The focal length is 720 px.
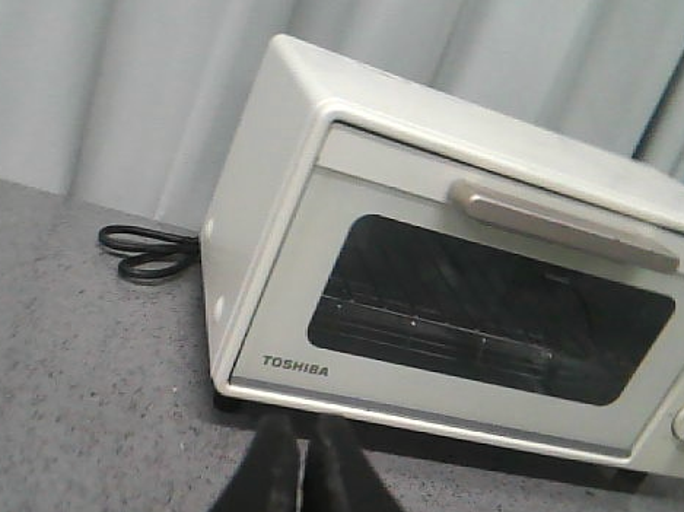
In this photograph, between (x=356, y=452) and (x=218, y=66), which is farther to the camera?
(x=218, y=66)

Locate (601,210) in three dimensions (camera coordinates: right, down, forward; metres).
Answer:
(0.143, -0.025, 0.408)

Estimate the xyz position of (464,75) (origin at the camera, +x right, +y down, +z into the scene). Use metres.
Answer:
(0.112, -0.166, 0.671)

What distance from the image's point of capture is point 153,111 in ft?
2.00

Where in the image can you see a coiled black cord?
(148, 251)

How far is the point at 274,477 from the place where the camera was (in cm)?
8.9

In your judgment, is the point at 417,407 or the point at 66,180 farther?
the point at 66,180

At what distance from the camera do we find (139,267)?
1.819 ft

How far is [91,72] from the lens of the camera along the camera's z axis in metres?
0.58

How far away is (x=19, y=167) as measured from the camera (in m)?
0.61

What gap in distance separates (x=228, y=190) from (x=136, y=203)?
0.557 feet

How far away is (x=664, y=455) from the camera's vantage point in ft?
1.67

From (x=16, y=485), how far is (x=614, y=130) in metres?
0.62

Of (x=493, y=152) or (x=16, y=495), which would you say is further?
(x=493, y=152)

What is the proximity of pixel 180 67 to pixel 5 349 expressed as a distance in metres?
0.29

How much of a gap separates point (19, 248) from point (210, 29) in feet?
0.77

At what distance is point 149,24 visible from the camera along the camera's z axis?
1.907ft

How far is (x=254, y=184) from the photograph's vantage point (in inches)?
16.99
